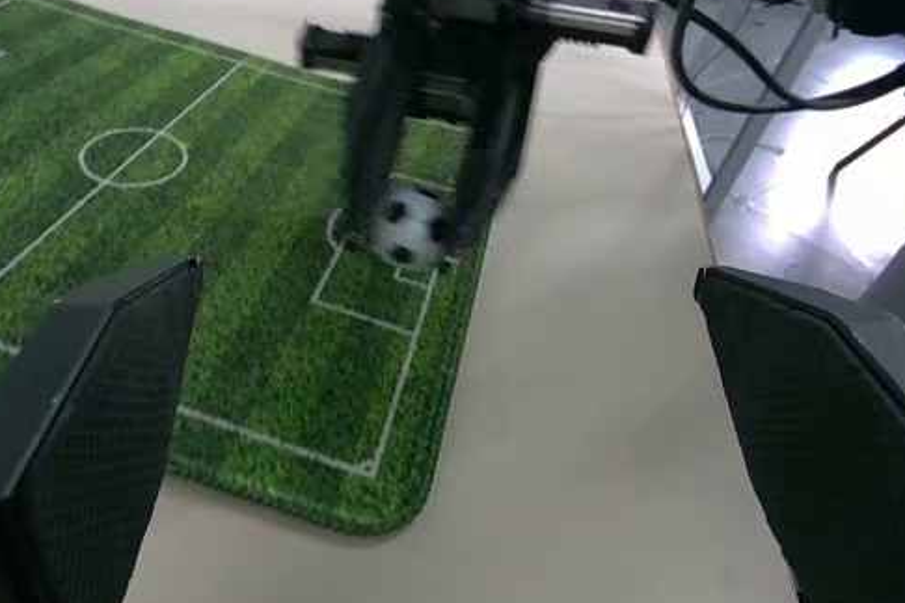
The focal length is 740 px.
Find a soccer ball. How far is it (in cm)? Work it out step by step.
Location: (410, 220)
Opposite edges: (409, 188), (409, 267)
Apparent size = 267 − 188 = 79 px
True size ≈ 2.1 cm
Distance = focal length × true size / apparent size = 740 × 2.1 / 79 = 19.7 cm
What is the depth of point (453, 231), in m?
0.190
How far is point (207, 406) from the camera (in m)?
0.166
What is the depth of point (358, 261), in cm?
21.8
